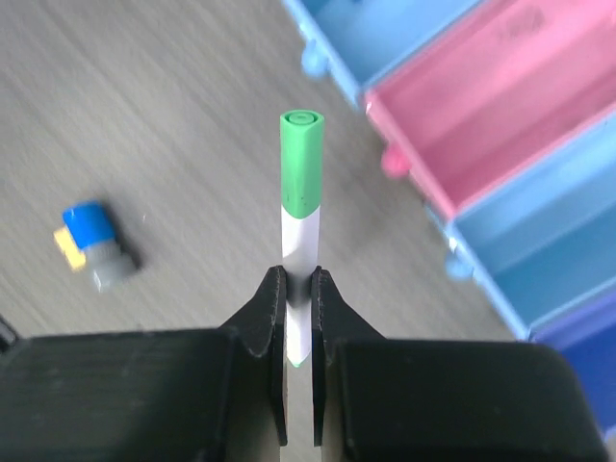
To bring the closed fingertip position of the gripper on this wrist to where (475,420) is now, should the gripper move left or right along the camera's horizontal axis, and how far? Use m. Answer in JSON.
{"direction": "right", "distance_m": 0.016}

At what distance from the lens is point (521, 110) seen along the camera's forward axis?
0.235 m

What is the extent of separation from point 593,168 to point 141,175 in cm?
31.2

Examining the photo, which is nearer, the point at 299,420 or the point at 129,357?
the point at 129,357

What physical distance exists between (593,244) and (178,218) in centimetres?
28.5

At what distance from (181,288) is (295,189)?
0.718 feet

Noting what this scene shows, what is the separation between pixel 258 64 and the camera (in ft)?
0.840

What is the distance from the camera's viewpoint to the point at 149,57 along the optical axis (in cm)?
26.6

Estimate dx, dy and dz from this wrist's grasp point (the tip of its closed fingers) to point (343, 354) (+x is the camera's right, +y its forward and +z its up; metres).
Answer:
(0.006, -0.108, 0.004)

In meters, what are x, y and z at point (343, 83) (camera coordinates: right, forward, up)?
(0.019, 0.211, 0.083)

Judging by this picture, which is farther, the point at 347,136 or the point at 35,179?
the point at 35,179

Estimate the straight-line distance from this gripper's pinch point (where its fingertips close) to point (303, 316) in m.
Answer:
0.017

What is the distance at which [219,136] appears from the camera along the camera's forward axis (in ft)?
0.889

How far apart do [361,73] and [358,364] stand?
235 millimetres

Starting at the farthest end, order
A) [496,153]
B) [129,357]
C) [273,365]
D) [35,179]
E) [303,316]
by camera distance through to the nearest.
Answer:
1. [35,179]
2. [496,153]
3. [303,316]
4. [273,365]
5. [129,357]

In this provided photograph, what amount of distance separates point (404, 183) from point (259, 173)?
0.103 metres

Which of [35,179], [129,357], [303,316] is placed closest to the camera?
[129,357]

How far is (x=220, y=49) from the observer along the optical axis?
0.845ft

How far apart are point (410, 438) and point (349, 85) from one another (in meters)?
0.198

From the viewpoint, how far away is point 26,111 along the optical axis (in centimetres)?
28.9

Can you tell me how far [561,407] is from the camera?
0.030m

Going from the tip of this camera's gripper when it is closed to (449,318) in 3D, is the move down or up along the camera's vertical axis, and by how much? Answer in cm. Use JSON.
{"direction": "down", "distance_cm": 4.6}

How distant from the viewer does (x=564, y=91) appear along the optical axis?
9.01 inches

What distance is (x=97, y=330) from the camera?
32.3 centimetres

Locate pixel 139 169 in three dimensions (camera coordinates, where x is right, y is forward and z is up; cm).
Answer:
(-13.0, 28.6, 4.6)

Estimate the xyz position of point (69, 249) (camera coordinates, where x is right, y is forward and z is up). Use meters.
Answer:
(-0.188, 0.293, -0.015)
